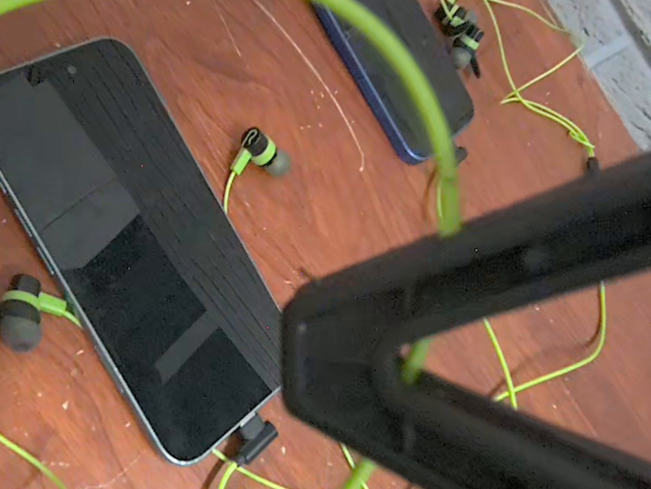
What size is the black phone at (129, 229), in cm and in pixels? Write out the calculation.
Physical size ≈ 15.9 cm
Edge pixels: (34, 60), (257, 456)
Size in the image = √((257 - 34)² + (456 - 60)²) = 454 px
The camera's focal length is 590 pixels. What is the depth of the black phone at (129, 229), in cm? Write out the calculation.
Distance from the camera = focal length · physical size / size in the image = 590 · 15.9 / 454 = 20.7 cm
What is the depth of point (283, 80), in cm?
28.3
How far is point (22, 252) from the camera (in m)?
0.207
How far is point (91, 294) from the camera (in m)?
0.206
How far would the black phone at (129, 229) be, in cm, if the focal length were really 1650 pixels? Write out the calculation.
Distance from the camera = focal length · physical size / size in the image = 1650 · 15.9 / 454 = 57.8 cm
